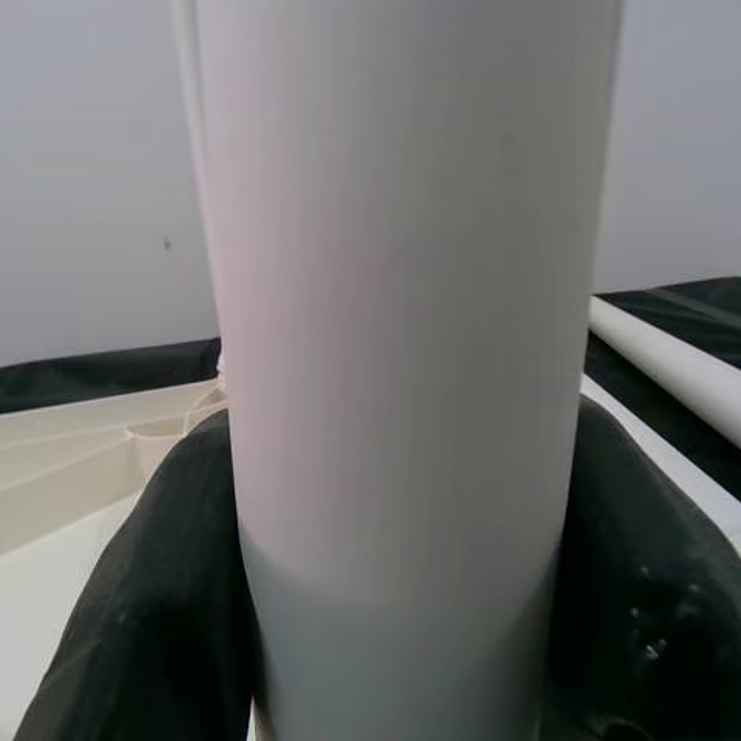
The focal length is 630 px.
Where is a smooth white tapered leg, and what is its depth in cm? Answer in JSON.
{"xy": [405, 150], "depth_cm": 5.3}
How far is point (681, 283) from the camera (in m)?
0.546
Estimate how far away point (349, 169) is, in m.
0.053
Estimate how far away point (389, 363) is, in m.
0.054
